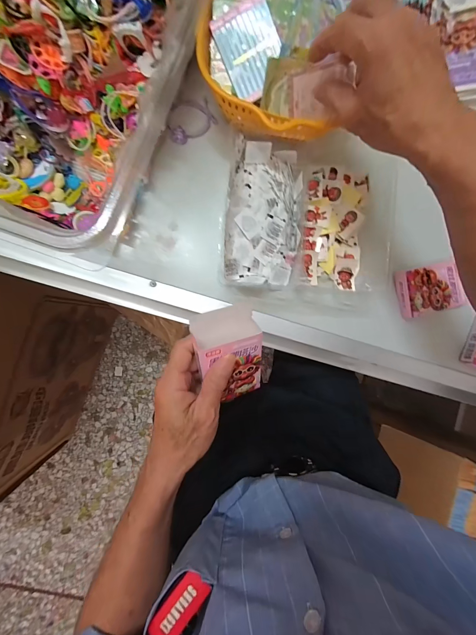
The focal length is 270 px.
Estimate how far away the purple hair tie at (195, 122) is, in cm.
35.9
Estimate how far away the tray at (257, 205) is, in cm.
34.0
